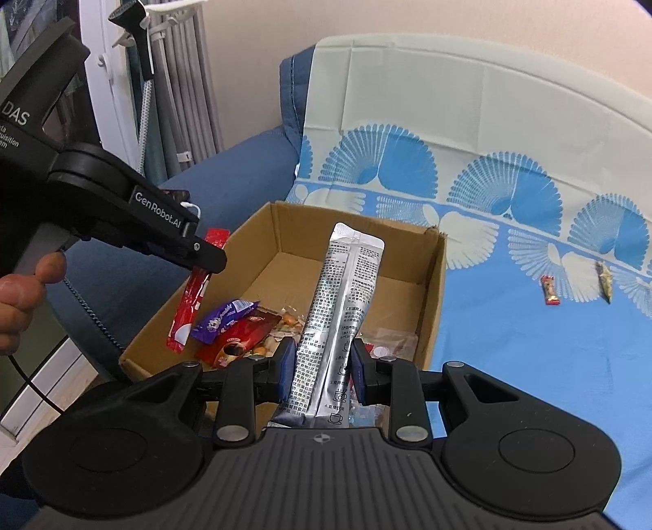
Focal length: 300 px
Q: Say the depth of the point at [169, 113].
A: I'd say 71.1 cm.
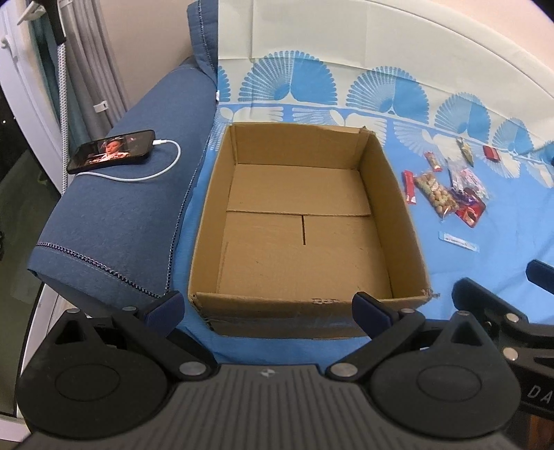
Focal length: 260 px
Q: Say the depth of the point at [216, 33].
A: I'd say 51.6 cm.
